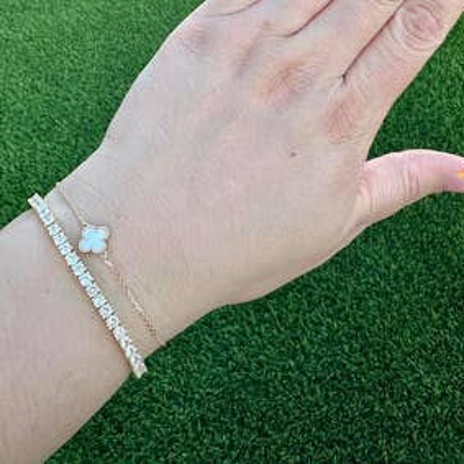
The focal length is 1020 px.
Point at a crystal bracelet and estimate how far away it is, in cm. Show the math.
Location: (89, 286)
Opposite edges: (33, 195), (143, 373)
Apparent size = sqrt((143 - 33)^2 + (373 - 195)^2) = 209 px
Physical size: about 6.2 cm
Depth = focal length * physical size / apparent size = 1020 * 6.2 / 209 = 30.3 cm
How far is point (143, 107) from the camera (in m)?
0.338
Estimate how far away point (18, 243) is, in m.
0.310
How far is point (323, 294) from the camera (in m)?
0.417
